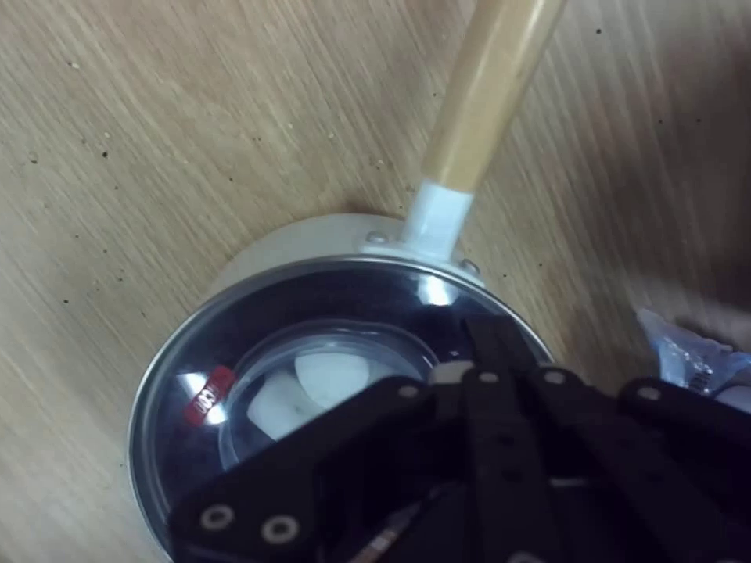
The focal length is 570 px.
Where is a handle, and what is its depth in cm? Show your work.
Pixel: (512, 24)
Opposite edges: (453, 70), (520, 101)
Size in pixels = √((520 - 453)² + (101 - 70)²) = 74 px
Real size ≈ 2.3 cm
Distance from the camera = focal length · real size / size in pixels = 570 · 2.3 / 74 = 17.7 cm
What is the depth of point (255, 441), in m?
0.198
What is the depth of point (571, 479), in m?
0.101
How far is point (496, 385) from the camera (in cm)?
12.4
